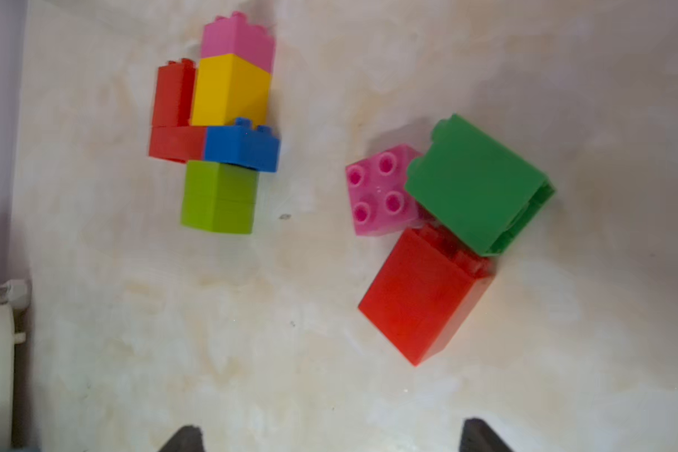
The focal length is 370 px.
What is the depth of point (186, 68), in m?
0.241
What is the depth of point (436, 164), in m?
0.139
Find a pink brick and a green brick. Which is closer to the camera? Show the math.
Pink brick: at (231, 37), depth ≈ 21.2 cm
Green brick: at (484, 192), depth ≈ 12.9 cm
Depths: 12.9 < 21.2
Closer to the camera: green brick
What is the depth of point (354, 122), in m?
0.199
